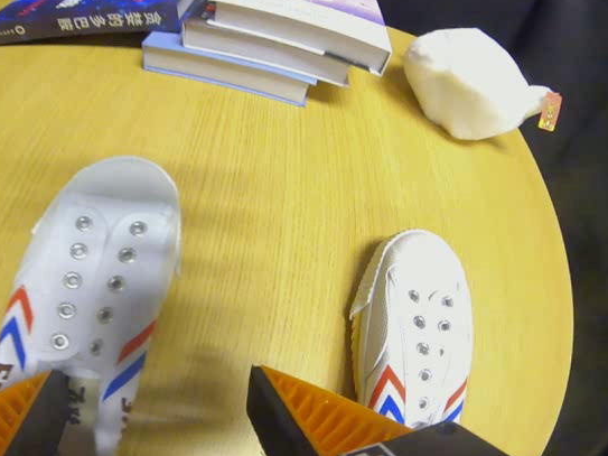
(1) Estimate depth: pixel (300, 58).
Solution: 0.306 metres.
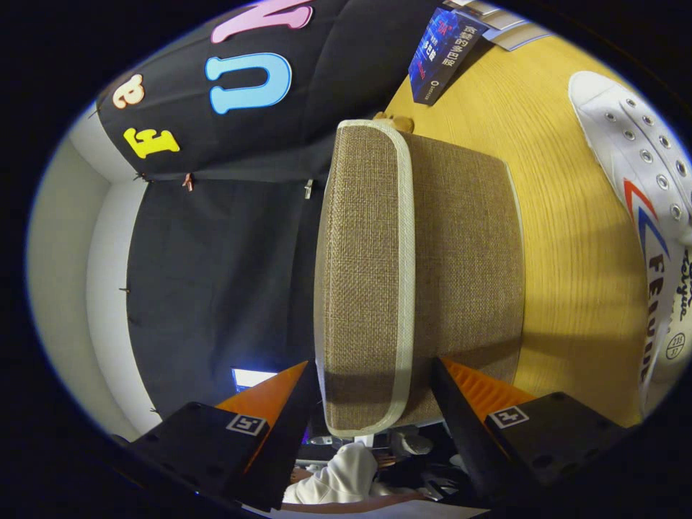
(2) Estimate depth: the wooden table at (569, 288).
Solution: 0.118 metres.
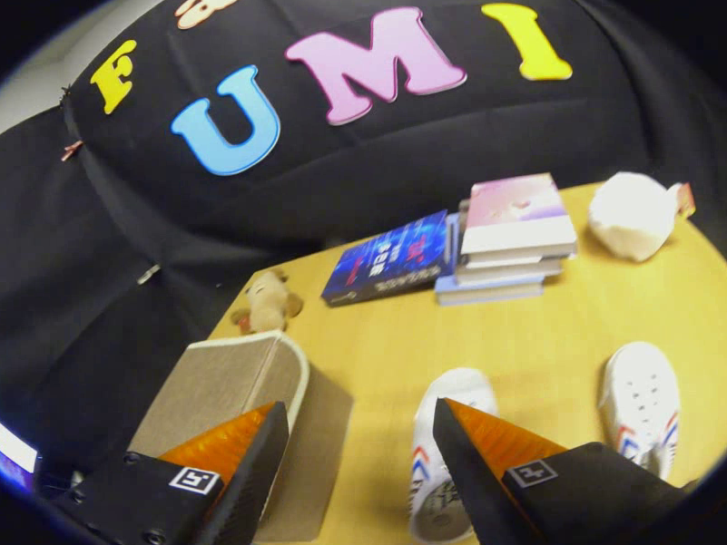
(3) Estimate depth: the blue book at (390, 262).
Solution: 0.530 metres.
